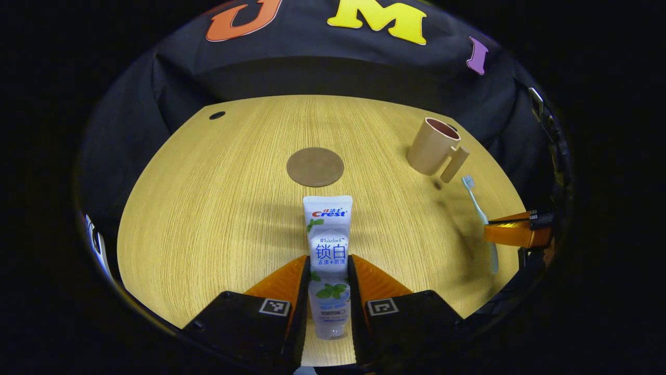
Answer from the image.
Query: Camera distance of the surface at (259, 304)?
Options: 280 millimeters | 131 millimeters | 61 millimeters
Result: 61 millimeters
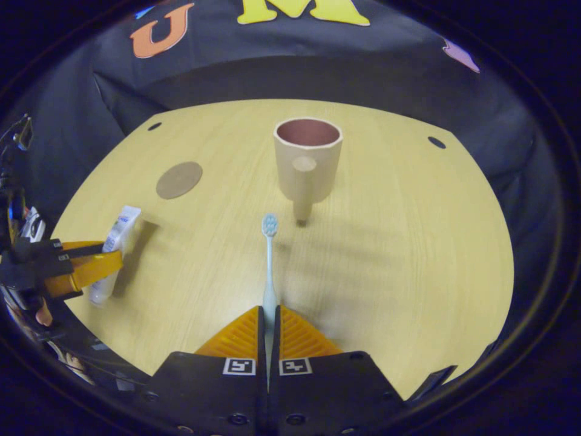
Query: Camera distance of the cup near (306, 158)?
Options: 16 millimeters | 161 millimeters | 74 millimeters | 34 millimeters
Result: 161 millimeters
